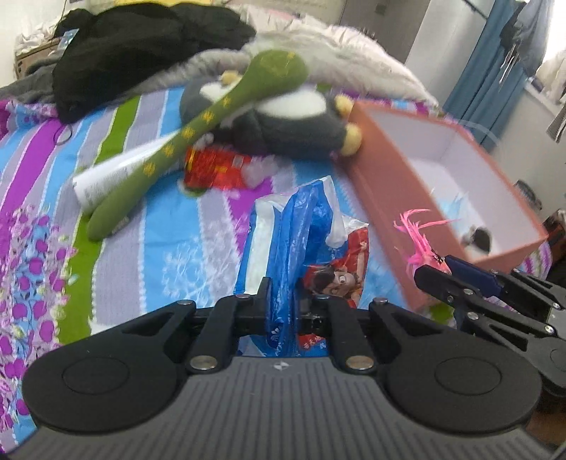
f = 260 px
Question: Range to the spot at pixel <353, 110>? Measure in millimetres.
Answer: 441 millimetres

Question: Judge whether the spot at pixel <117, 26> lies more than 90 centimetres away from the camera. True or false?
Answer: false

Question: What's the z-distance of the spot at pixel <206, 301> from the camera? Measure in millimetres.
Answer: 280 millimetres

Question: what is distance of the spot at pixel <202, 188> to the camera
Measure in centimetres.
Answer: 38.1 centimetres

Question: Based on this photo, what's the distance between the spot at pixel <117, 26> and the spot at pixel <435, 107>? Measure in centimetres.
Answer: 108.8 centimetres

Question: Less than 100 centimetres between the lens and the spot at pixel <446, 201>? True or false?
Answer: true

